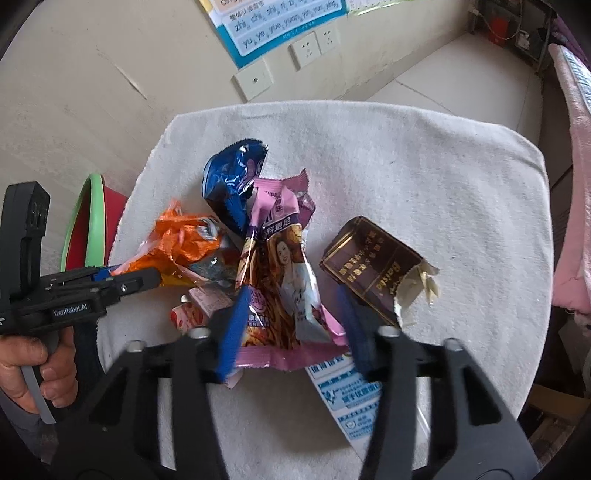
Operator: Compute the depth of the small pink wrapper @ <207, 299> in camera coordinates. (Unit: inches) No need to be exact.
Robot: Looks like 6 in.
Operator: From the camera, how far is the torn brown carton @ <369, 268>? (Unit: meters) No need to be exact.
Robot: Its depth is about 0.15 m.
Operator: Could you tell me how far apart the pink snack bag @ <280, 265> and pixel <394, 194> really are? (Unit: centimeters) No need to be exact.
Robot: That's roughly 12 cm.
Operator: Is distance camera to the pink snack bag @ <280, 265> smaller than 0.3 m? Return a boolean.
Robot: true
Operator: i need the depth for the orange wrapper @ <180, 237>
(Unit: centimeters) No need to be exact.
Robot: 16 cm from the camera.
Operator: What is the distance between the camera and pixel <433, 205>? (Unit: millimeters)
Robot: Roughly 166 mm from the viewpoint.
